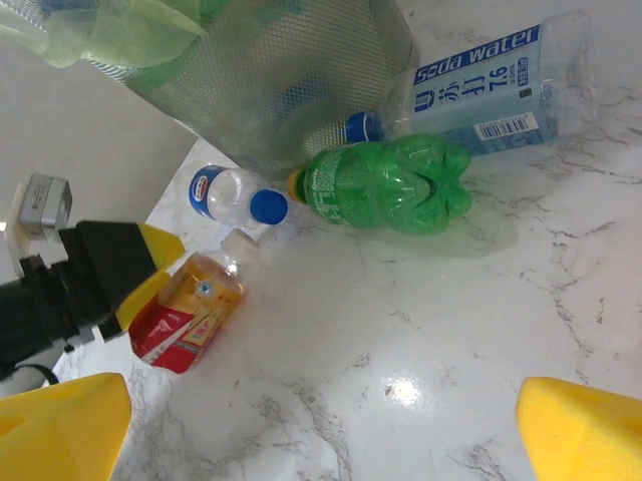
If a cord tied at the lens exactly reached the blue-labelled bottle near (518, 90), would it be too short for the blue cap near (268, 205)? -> Yes.
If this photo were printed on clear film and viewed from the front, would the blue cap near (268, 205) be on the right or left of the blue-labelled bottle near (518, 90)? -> Left.
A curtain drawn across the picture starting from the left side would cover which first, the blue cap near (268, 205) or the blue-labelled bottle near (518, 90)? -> The blue cap.
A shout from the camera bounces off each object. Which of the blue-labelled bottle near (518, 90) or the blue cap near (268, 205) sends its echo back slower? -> The blue cap.
